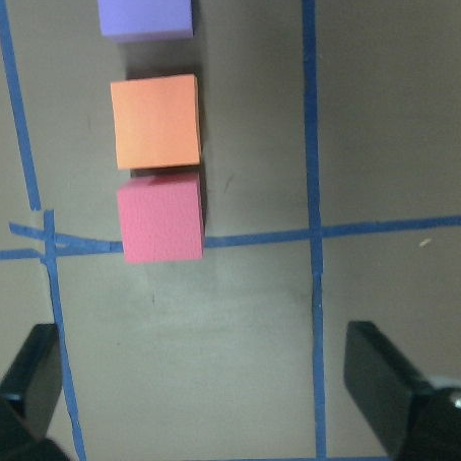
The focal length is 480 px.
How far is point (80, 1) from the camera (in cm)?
36.8
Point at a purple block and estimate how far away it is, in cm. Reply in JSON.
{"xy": [143, 6], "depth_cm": 30.8}
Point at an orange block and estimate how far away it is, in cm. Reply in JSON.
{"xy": [154, 110], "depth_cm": 33.0}
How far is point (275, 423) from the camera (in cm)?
45.3
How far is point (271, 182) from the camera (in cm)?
39.3
